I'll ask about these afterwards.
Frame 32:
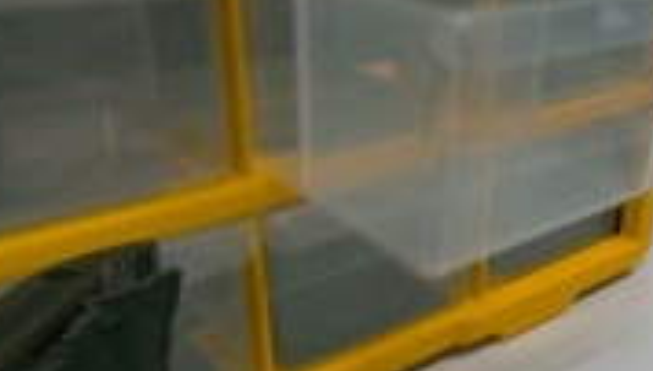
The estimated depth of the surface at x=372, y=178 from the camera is 9.8 in.
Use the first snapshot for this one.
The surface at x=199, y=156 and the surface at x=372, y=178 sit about 3.0 in from each other.
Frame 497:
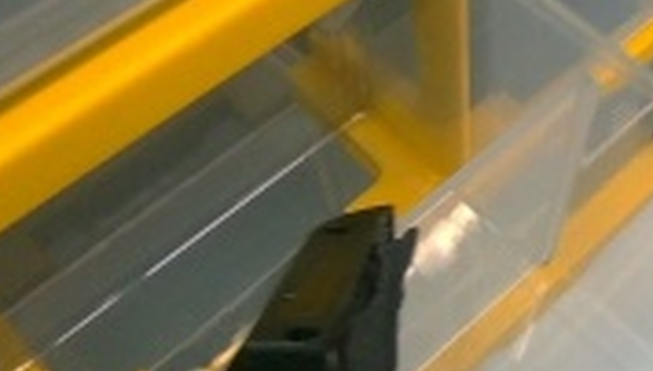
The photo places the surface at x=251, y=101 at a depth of 9.5 in.
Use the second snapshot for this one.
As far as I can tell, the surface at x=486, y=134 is 7.2 in from the camera.
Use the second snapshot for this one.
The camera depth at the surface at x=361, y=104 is 8.8 in.
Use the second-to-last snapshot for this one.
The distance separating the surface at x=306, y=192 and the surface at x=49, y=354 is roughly 8.2 in.
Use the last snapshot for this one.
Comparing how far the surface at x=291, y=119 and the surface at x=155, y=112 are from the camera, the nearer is the surface at x=155, y=112.
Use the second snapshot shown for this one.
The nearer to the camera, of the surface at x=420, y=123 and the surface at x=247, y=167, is the surface at x=420, y=123.
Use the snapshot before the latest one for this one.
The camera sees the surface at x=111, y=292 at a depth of 3.3 in.
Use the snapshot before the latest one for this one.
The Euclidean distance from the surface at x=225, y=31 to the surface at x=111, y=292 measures 8.3 in.
